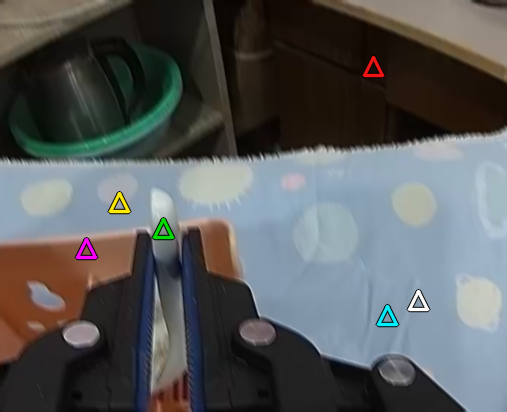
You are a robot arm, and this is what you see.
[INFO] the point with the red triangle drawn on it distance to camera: 0.716 m
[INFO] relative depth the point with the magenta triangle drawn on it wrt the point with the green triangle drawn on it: 0.059 m
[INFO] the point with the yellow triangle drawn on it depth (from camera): 0.364 m
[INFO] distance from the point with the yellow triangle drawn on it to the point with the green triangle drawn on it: 0.268 m
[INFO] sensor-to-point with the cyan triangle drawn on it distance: 0.280 m
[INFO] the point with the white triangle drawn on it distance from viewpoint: 0.282 m
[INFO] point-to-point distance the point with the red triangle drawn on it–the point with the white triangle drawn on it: 0.531 m
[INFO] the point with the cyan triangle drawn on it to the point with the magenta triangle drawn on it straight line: 0.197 m
